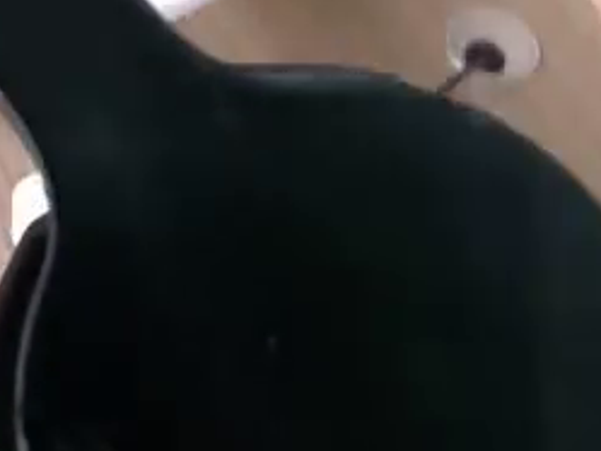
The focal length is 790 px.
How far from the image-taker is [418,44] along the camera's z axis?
0.529 m

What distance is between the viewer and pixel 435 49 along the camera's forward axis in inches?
20.90

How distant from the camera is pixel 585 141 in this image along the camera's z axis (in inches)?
20.80

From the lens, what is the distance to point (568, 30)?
566 mm

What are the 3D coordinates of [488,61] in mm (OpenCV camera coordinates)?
(114, -102, 538)

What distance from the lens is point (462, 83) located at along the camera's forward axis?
0.521 m

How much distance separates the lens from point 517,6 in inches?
22.42

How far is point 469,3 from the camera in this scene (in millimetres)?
560

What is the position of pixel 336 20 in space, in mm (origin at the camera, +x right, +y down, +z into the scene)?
(20, -129, 521)

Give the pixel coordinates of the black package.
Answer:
(334, 396)

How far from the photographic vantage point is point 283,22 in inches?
19.94
